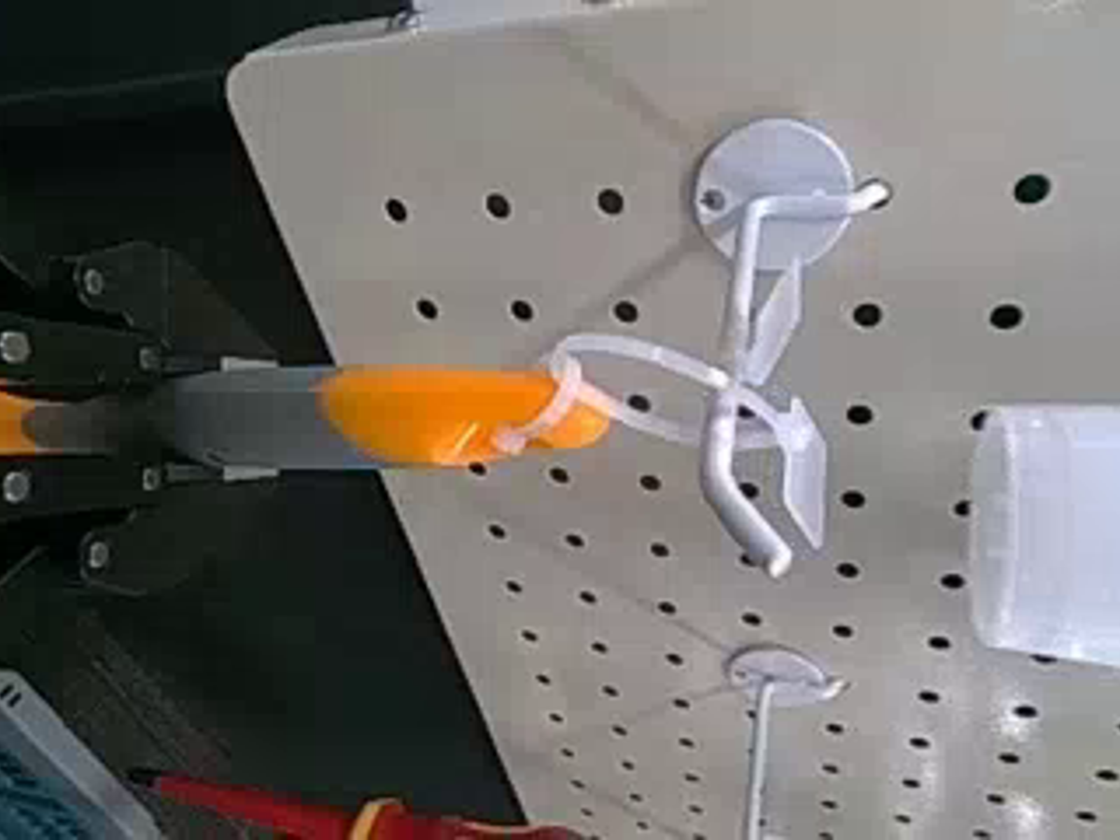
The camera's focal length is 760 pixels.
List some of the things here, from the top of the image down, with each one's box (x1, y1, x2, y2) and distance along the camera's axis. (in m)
- white metal hook: [700, 182, 889, 578]; 0.114 m
- white metal hook: [728, 648, 847, 840]; 0.264 m

